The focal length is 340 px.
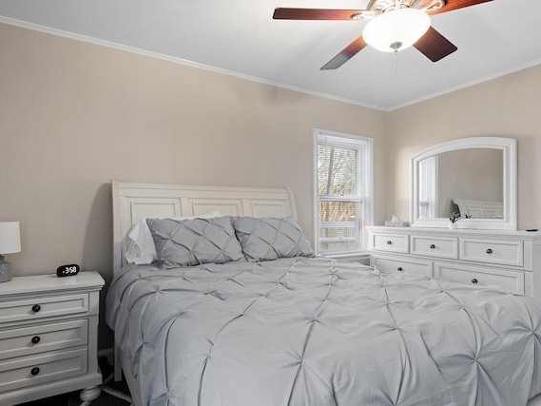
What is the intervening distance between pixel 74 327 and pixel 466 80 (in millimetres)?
4036

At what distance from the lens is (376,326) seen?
1.13 meters

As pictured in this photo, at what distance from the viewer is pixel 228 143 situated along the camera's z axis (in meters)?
3.28

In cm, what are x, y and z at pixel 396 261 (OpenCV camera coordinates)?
(138, 64, 382)

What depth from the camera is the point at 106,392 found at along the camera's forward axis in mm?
2162

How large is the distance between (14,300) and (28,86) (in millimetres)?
1520

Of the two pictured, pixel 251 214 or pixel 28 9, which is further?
pixel 251 214

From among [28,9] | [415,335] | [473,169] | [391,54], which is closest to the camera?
[415,335]

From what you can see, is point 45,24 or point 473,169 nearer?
point 45,24

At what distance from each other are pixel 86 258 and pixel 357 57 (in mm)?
2797

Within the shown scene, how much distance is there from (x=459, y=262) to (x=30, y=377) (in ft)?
11.3

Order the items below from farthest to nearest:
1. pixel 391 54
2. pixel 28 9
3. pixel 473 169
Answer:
pixel 473 169 → pixel 391 54 → pixel 28 9

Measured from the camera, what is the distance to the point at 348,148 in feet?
14.0

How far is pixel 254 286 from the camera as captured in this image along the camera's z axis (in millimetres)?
1742

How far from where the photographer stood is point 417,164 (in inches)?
162

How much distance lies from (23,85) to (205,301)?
85.7 inches

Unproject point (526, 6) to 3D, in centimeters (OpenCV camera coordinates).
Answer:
(166, -128, 229)

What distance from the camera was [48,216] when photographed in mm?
2455

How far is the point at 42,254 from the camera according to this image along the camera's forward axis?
7.95 feet

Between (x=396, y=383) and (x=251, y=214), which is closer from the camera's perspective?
(x=396, y=383)

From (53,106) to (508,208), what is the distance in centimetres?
399

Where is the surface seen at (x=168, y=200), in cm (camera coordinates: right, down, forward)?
(-85, -2, 284)

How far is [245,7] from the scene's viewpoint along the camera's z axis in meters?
2.25
